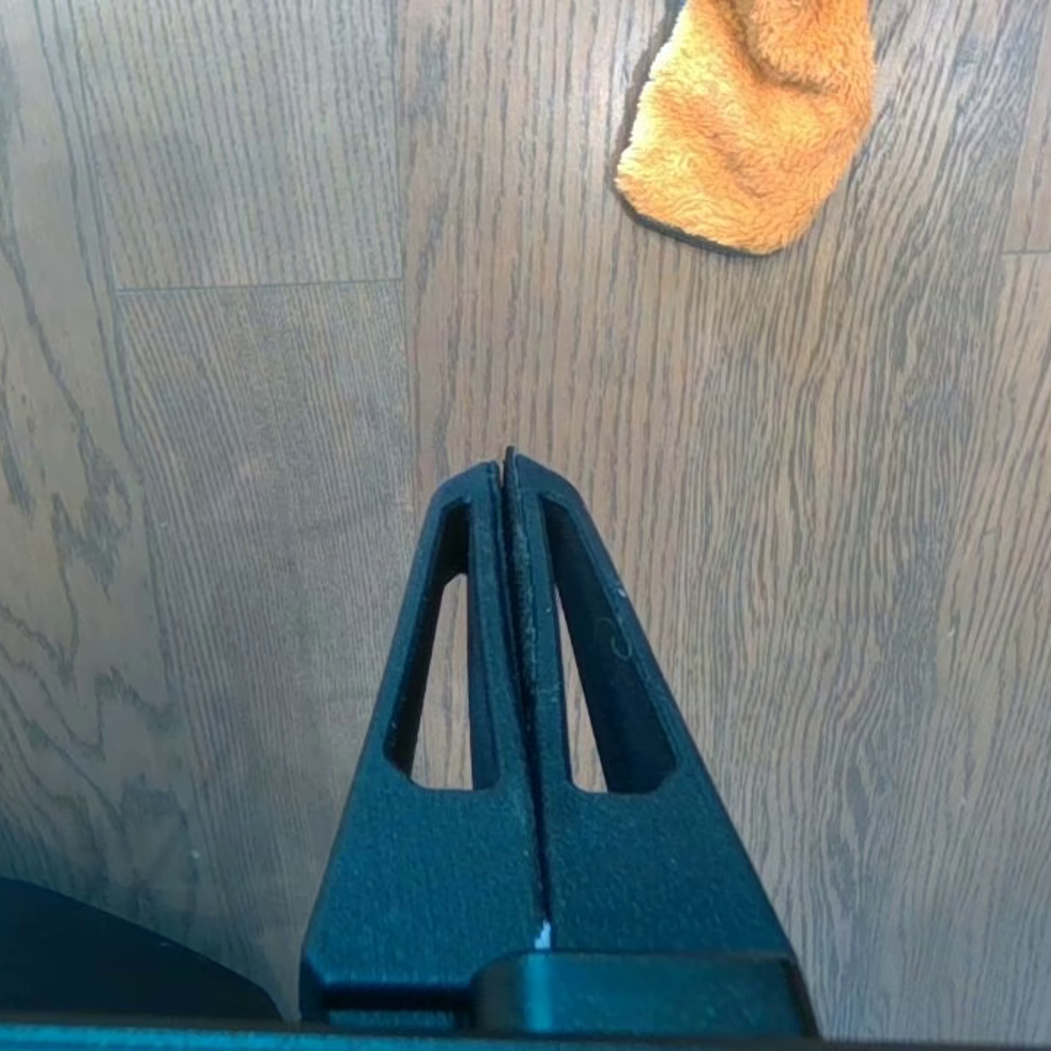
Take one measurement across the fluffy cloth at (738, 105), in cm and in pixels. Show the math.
Physical span ≈ 8.3 cm
Opposite edges: (648, 77), (858, 144)
Span in pixels = √((858 − 648)² + (144 − 77)²) = 220 px
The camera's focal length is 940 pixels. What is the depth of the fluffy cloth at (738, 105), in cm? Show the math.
Distance = focal length × physical span / span in pixels = 940 × 8.3 / 220 = 35.5 cm
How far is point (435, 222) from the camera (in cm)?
39.1
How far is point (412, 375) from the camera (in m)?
0.415
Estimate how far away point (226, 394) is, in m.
0.420
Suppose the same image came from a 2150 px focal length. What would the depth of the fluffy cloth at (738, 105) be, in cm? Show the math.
Distance = focal length × physical span / span in pixels = 2150 × 8.3 / 220 = 81.1 cm
